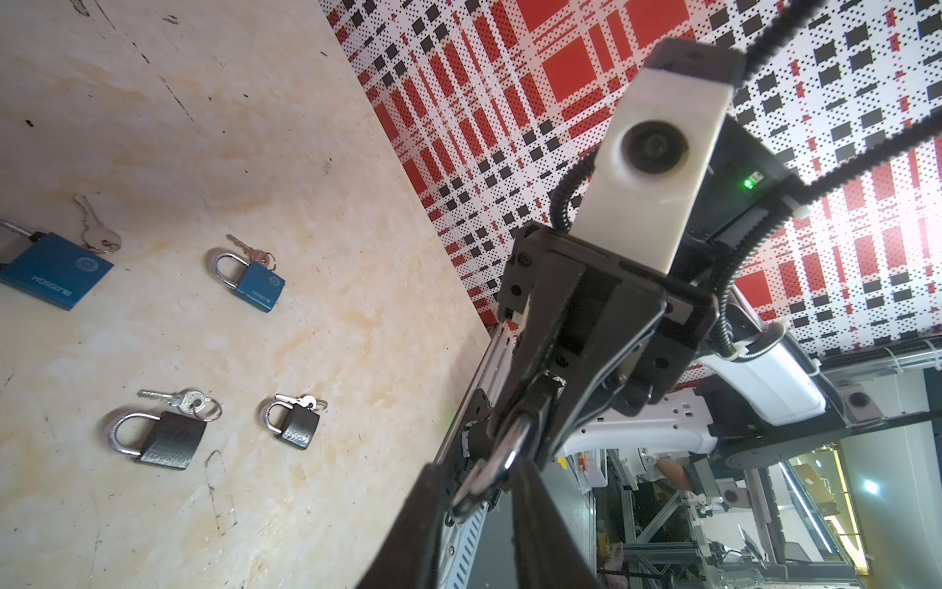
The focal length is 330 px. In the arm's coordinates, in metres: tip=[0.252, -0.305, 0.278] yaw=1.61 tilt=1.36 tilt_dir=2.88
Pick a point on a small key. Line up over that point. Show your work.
Small key: pixel (178, 400)
Going straight down, the gripper lands at: (134, 561)
Error right in the image ≈ -0.025 m, after correcting for the viewing angle (in raw pixels, the point is right of the landing spot)
Error up in the image ≈ 0.088 m
Image right, in the arm's axes = (cos(yaw), sin(yaw)) = (cos(1.61), sin(1.61)) = (-0.039, 0.999)
Image up, in the arm's axes = (-sin(yaw), cos(yaw)) = (-0.999, -0.039)
Move = error right * image right + error up * image up = -0.025 * (-0.039, 0.999) + 0.088 * (-0.999, -0.039) = (-0.087, -0.028) m
Target = tip + move = (0.252, -0.305) + (-0.087, -0.028) = (0.165, -0.333) m
Distance to move = sqrt((-0.087)^2 + (-0.028)^2) = 0.091 m
Lined up before the move (within 0.02 m)? 0.091 >= 0.02, so no
